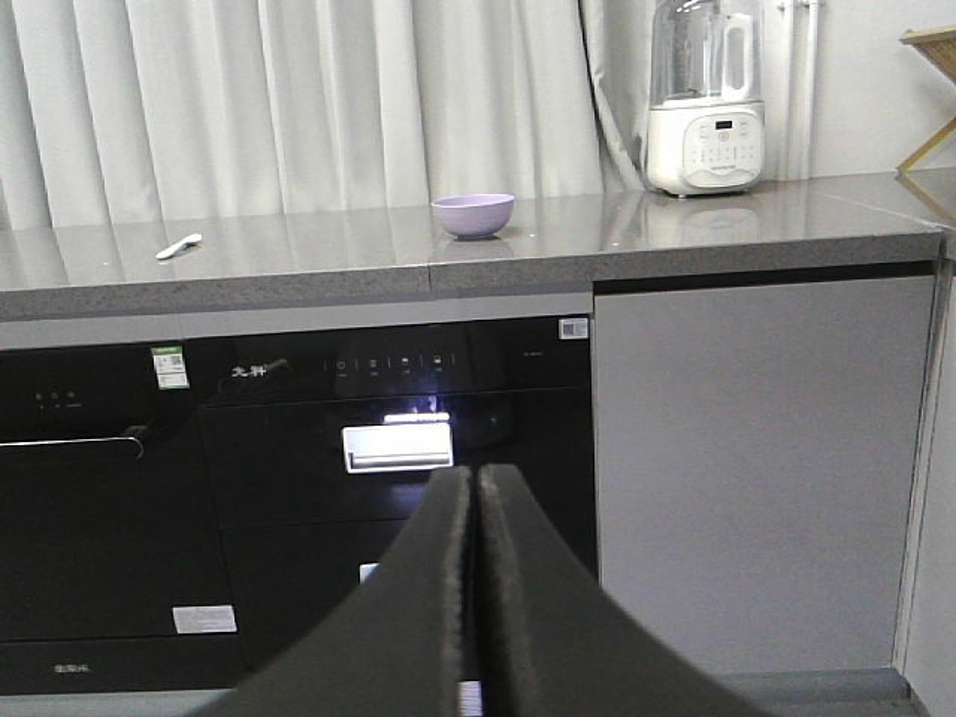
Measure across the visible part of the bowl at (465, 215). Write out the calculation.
Physical span ≈ 11.4 cm
Edge pixels: (436, 215), (510, 215)
Span in pixels = 510 - 436 = 74 px
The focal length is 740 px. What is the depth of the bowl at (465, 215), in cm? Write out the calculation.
Distance from the camera = focal length · physical span / span in pixels = 740 · 11.4 / 74 = 114.0 cm
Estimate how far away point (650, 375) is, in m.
1.08
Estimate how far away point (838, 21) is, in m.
1.49
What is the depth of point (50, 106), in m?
1.61
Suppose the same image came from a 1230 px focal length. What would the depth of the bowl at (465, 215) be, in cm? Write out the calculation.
Distance from the camera = focal length · physical span / span in pixels = 1230 · 11.4 / 74 = 189.5 cm
